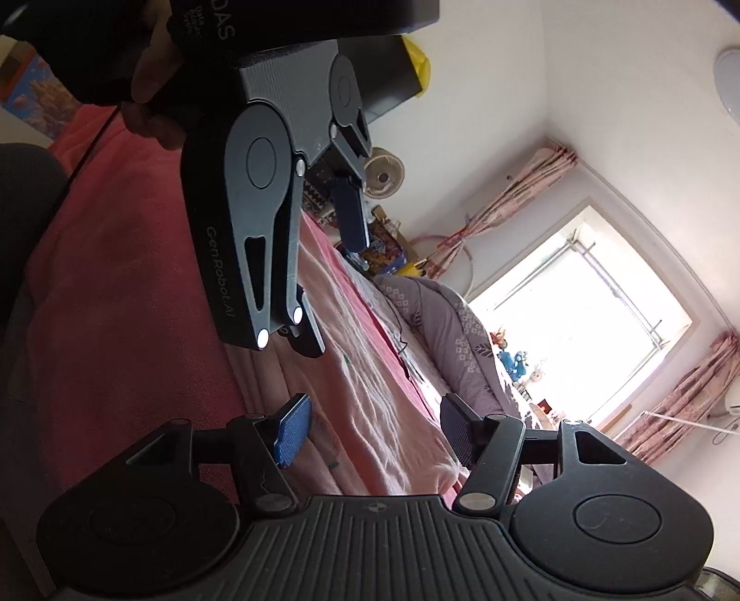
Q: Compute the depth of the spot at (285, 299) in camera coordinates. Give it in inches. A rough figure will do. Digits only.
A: 5
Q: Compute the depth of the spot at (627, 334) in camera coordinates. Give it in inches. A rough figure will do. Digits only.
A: 109
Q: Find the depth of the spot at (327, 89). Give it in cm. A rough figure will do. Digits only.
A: 12
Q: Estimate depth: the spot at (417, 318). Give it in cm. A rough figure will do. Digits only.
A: 129
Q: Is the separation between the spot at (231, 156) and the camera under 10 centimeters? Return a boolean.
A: True
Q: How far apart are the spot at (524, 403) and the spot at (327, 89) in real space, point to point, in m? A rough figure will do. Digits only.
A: 1.24
